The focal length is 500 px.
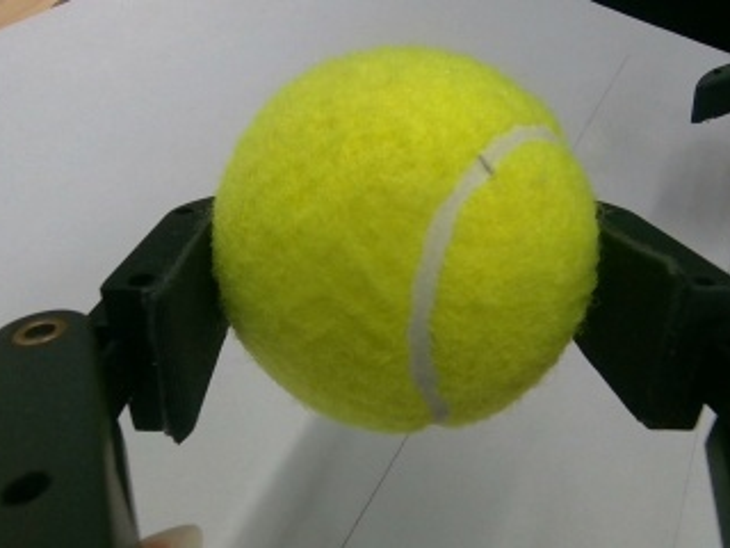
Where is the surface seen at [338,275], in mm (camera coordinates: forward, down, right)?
(73, 0, -4)

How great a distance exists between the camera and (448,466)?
0.17 meters

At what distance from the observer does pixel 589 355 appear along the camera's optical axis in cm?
10.0

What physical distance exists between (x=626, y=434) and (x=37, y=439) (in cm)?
19.0

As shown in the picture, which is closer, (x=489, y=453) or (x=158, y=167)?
(x=489, y=453)

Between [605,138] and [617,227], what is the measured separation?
0.752ft

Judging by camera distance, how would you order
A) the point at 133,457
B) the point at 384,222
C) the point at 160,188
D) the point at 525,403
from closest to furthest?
the point at 384,222, the point at 133,457, the point at 525,403, the point at 160,188

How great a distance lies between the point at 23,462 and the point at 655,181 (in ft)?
1.00

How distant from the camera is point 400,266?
2.80 inches

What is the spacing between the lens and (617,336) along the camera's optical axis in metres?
0.09

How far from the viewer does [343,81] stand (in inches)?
3.01

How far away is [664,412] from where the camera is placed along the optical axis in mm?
83

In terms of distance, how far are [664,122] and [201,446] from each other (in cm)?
32.1

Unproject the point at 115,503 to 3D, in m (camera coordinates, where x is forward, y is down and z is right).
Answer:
(0.050, 0.023, -0.026)

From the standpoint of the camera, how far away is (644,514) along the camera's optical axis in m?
0.17

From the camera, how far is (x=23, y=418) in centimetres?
5.7

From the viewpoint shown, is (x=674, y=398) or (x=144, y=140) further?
(x=144, y=140)
